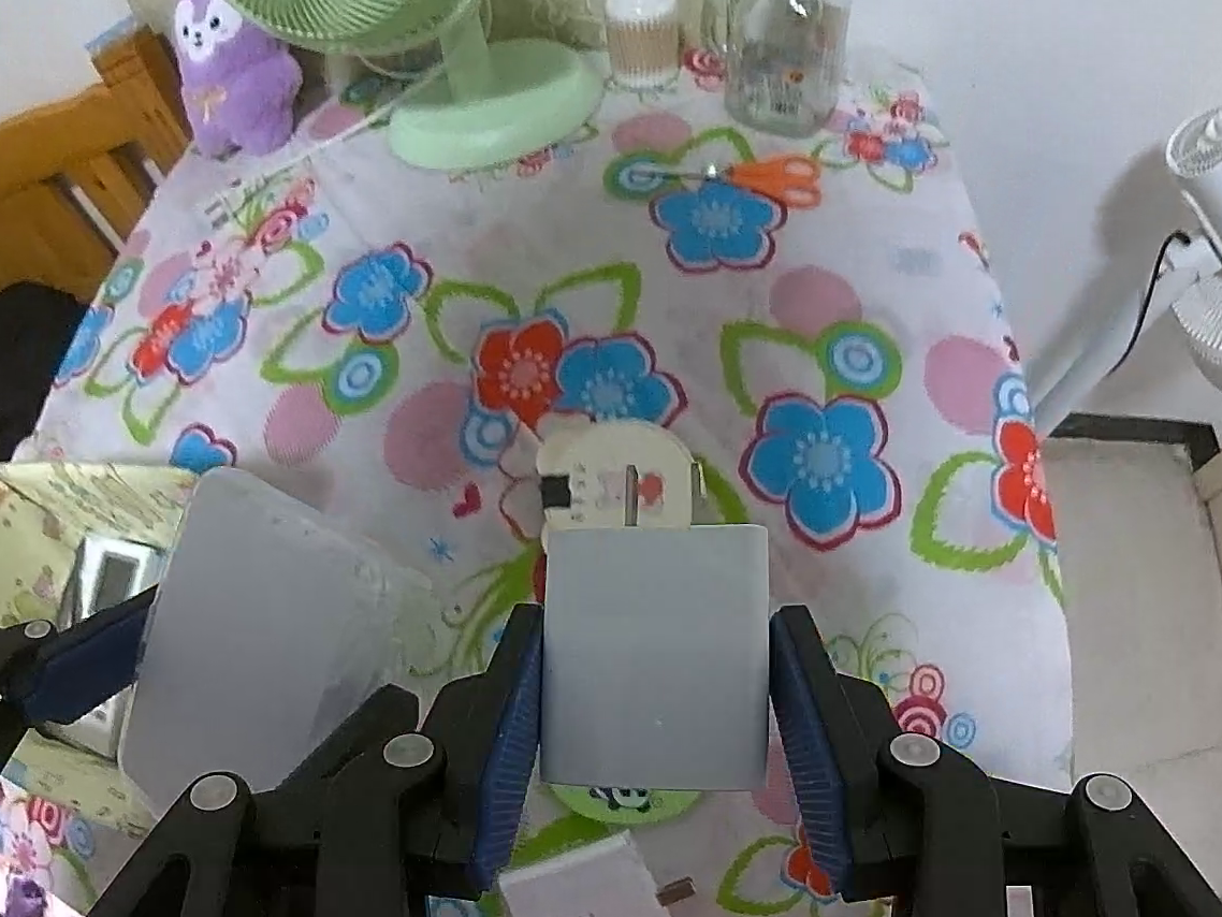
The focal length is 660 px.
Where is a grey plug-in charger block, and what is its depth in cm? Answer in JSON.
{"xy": [655, 616], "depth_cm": 10.6}
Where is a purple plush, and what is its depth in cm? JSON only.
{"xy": [237, 74], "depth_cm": 40.1}
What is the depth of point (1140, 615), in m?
0.956
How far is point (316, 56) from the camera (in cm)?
48.6
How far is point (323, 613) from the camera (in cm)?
11.1
